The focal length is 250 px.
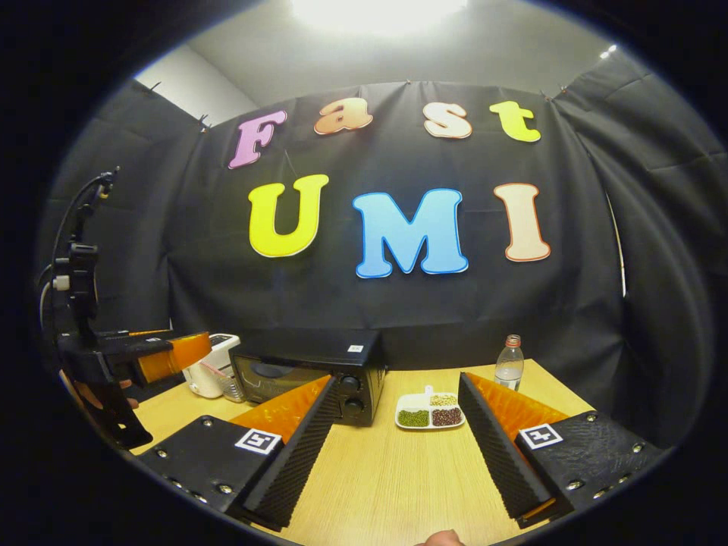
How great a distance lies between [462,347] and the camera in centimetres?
65.7

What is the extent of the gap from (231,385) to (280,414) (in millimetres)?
582

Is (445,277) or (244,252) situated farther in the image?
(244,252)

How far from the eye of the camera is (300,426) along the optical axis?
3.31 inches

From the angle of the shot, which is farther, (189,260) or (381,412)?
(189,260)

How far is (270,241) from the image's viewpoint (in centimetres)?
78.7

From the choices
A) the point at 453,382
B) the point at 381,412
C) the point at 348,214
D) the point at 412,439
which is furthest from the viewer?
the point at 348,214

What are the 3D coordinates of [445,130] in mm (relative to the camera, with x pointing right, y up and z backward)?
(278, 598, -712)

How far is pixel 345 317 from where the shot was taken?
727 mm

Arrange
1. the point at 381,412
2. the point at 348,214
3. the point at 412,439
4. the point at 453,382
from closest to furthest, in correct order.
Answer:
the point at 412,439, the point at 381,412, the point at 453,382, the point at 348,214

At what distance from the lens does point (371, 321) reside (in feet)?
2.334

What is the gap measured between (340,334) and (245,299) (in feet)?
1.391

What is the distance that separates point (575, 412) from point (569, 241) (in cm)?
61.3

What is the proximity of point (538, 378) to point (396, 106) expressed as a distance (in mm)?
1191

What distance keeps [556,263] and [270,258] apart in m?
0.958

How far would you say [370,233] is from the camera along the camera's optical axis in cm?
72.2

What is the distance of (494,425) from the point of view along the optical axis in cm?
7.1

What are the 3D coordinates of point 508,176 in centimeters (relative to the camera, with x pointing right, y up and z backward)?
(47.3, 37.8, -65.2)

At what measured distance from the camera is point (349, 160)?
76.2 centimetres

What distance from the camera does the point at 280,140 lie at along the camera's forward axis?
0.836m

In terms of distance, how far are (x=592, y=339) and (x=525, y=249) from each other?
46.9 cm

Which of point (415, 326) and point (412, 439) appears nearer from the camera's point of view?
point (412, 439)

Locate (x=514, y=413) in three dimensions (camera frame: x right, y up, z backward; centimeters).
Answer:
(6.6, -7.4, -7.7)
